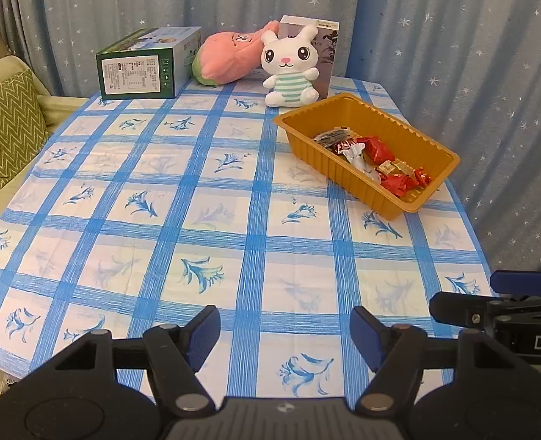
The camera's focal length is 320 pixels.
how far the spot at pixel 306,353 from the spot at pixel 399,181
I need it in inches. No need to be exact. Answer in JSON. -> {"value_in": 13}
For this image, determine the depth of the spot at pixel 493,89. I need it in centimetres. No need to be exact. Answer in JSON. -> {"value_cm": 74}
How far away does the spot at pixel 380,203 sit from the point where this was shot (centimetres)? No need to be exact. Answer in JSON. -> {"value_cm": 44}
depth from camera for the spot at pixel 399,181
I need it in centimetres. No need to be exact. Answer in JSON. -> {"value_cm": 48}
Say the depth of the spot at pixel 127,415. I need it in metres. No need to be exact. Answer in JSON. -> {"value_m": 0.05}
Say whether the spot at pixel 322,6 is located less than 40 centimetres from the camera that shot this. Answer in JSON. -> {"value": false}
